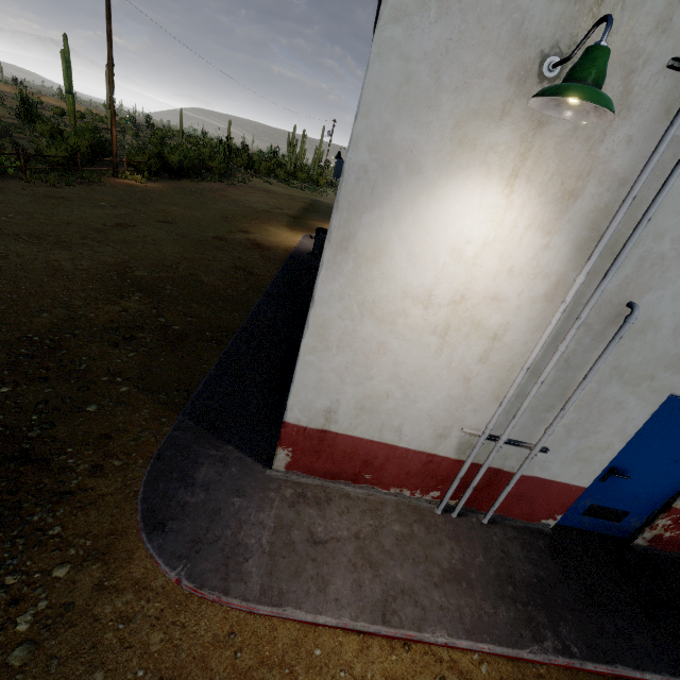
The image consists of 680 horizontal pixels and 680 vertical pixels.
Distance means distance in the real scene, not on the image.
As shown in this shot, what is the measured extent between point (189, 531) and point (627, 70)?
194 inches

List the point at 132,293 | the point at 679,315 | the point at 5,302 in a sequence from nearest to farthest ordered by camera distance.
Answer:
the point at 679,315 < the point at 5,302 < the point at 132,293

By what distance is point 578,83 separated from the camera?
69.7 inches

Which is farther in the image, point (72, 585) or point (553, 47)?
point (72, 585)

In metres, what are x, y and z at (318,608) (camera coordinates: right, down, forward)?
(-0.19, 2.31, 2.92)

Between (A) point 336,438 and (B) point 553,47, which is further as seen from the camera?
(A) point 336,438

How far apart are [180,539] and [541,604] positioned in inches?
143

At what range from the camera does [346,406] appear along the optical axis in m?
3.55

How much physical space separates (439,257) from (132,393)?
422 cm

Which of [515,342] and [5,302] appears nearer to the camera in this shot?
[515,342]

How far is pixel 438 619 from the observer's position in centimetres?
308

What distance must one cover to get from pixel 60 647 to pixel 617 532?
596 centimetres

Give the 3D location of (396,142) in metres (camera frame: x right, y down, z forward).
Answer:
(0.41, -1.42, 2.44)

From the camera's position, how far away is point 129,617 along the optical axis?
8.44ft

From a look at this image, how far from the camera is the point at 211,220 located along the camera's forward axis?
13469 millimetres

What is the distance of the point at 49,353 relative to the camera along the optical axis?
480cm

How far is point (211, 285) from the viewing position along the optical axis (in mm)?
8180

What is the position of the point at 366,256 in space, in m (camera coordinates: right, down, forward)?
(0.22, -0.69, 2.82)

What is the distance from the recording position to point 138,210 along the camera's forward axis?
39.9 ft

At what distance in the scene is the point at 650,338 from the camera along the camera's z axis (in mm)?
3082

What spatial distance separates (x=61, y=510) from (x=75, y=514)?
5.6 inches

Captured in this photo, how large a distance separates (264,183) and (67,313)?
30.3m

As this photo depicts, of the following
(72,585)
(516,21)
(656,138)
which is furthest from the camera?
(72,585)
